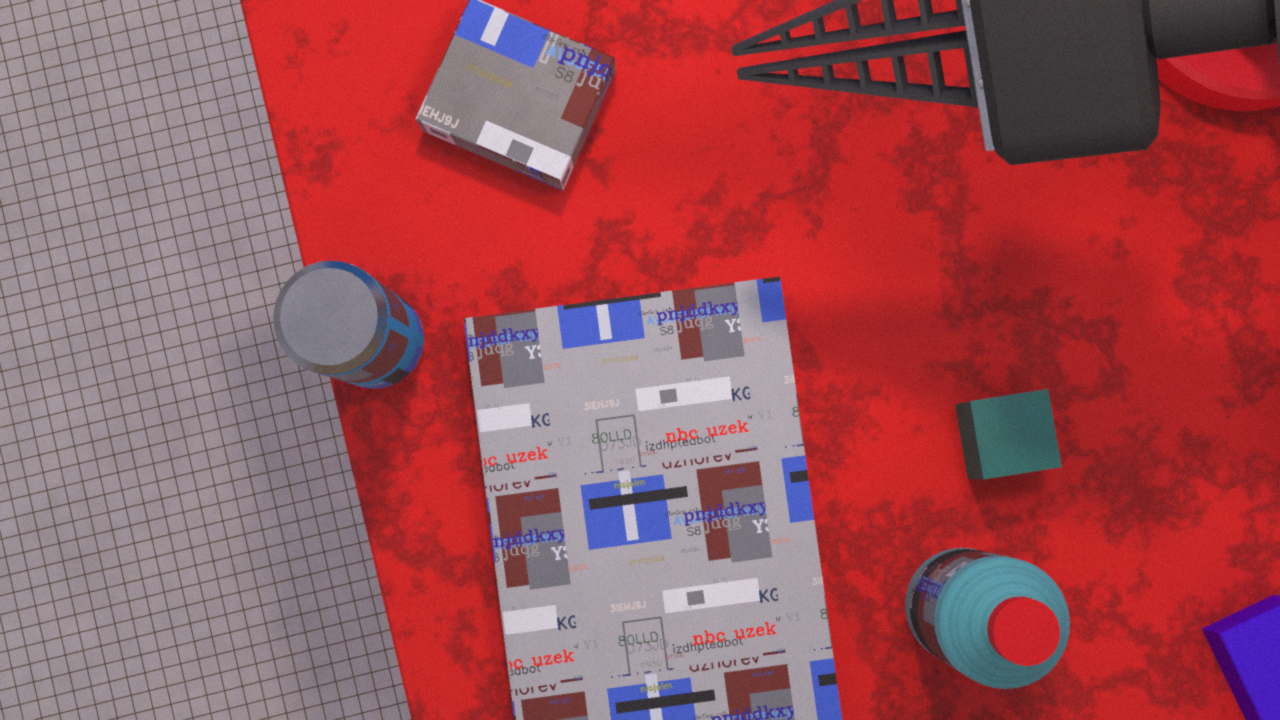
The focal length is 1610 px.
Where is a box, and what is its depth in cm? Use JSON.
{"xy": [516, 93], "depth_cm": 85.5}
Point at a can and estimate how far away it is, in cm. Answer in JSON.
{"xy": [347, 326], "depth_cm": 74.2}
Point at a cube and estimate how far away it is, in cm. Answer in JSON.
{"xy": [1008, 435], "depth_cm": 83.2}
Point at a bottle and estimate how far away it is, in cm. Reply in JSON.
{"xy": [988, 616], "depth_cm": 74.1}
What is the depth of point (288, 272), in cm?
152.9
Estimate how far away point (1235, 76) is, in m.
0.851
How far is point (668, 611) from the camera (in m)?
0.845
